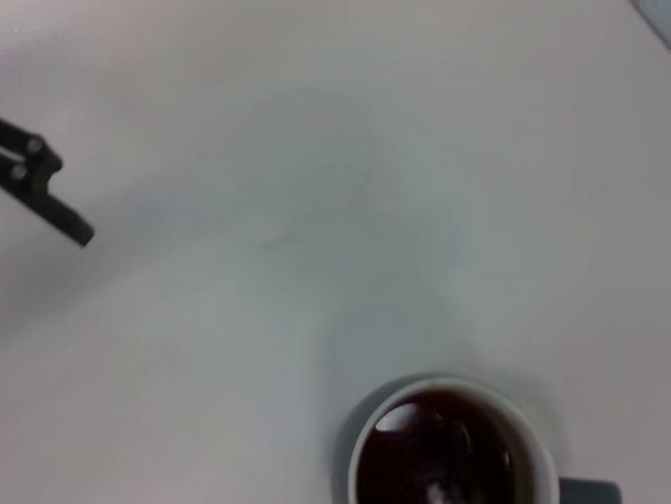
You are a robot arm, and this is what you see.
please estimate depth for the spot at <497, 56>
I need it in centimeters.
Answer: It's about 39.9 centimeters away.
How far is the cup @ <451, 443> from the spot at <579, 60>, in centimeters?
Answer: ~24.7 centimeters
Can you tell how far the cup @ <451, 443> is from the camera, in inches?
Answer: Roughly 12.5 inches.
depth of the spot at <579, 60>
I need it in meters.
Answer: Estimated at 0.398 meters.
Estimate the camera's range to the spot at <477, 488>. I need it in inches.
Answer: Depth: 12.3 inches.
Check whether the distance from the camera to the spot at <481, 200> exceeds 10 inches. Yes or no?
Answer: yes
